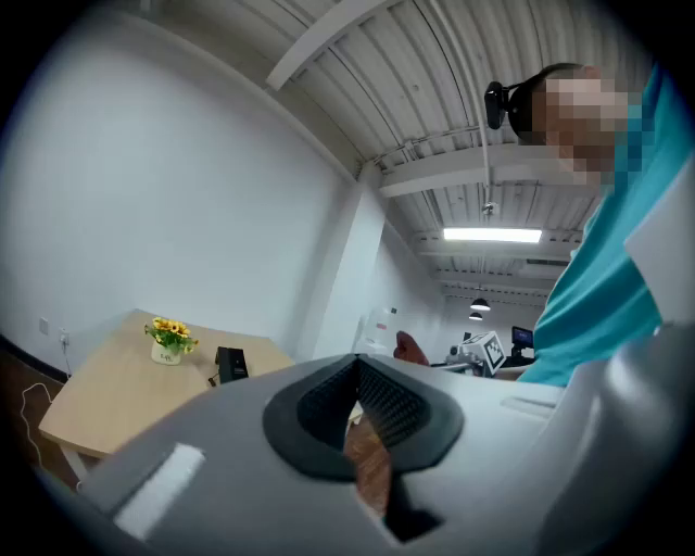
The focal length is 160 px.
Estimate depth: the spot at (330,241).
64.8 in
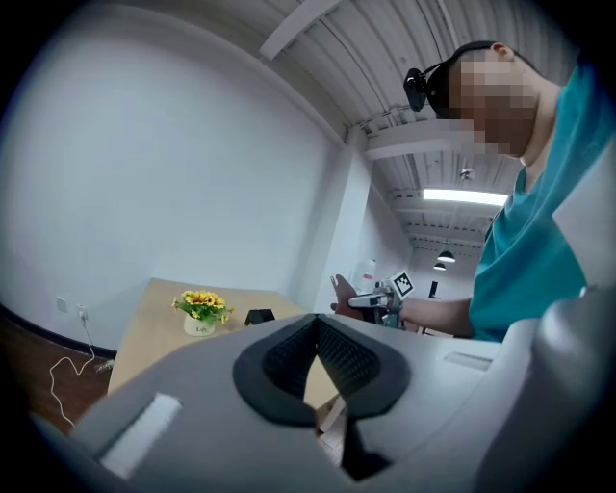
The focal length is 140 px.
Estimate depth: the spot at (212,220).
34.1 in
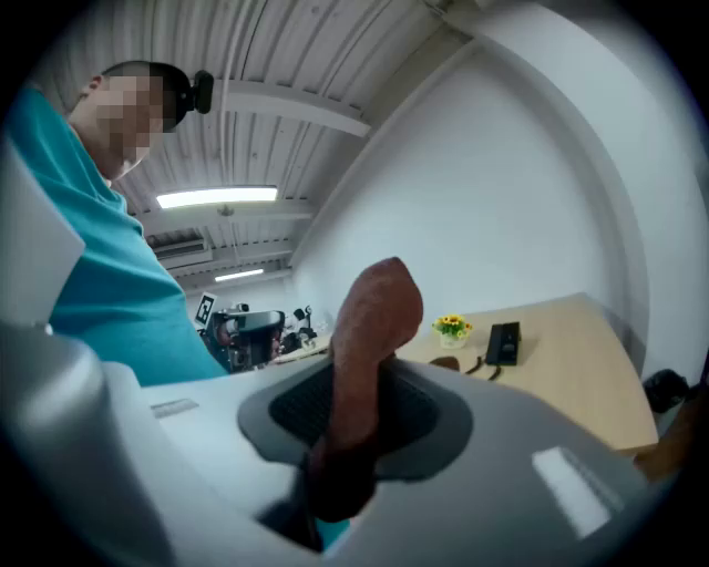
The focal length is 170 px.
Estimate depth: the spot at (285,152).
63.2 in
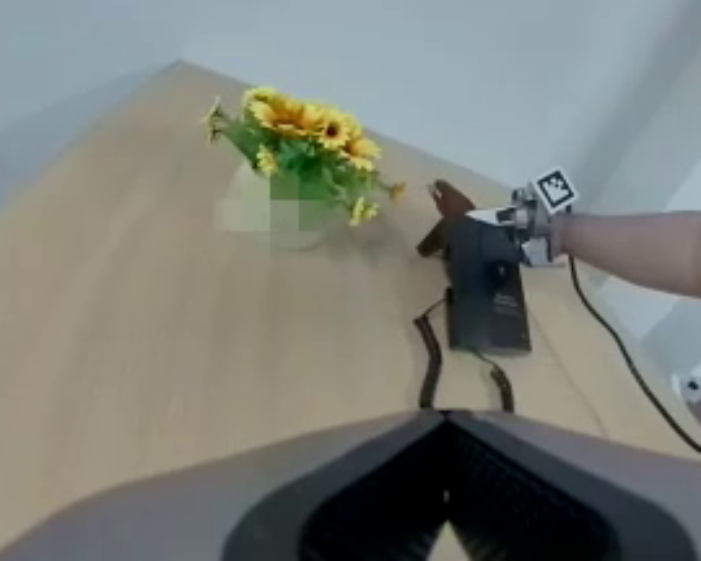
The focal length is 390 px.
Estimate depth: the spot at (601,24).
29.8 in
